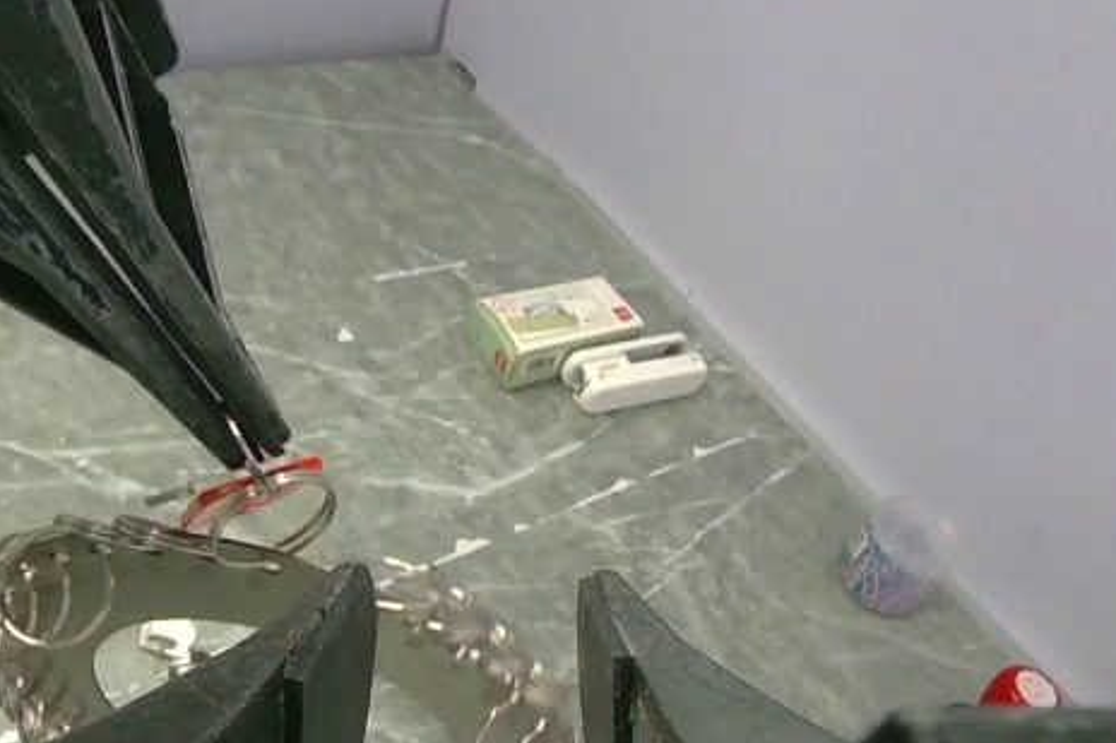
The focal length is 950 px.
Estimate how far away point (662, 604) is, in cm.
55.6
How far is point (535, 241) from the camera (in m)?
0.757
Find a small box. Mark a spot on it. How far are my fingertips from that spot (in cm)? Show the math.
Where the fingertips would meet: pixel (493, 576), depth ≈ 14.9 cm
Small box: pixel (525, 333), depth ≈ 62.2 cm
Forward = object depth - fingertip depth = 62.2 - 14.9 = 47.3 cm
Right of the fingertips ≈ 1.1 cm
Down from the fingertips ≈ -10.6 cm
Distance = sqrt(forward^2 + right^2 + down^2) = sqrt(47.3^2 + 1.1^2 + (-10.6)^2) = 48.5 cm
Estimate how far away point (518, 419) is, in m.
0.621
